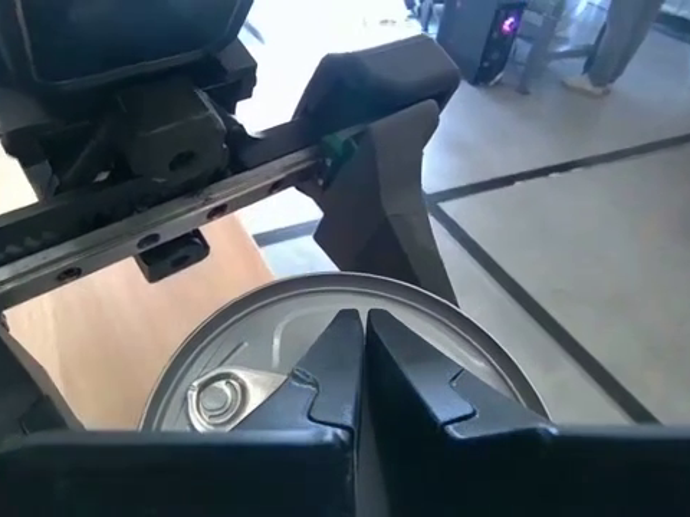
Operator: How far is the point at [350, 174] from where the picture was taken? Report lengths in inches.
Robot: About 5.3 in.
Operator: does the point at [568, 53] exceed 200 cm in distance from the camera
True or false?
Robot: True.
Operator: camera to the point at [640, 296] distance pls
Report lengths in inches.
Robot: About 67.8 in.
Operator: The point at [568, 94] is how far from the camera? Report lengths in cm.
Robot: About 292.5 cm.
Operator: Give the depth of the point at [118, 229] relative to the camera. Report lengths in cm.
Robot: About 10.4 cm.
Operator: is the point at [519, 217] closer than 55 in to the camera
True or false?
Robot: False.
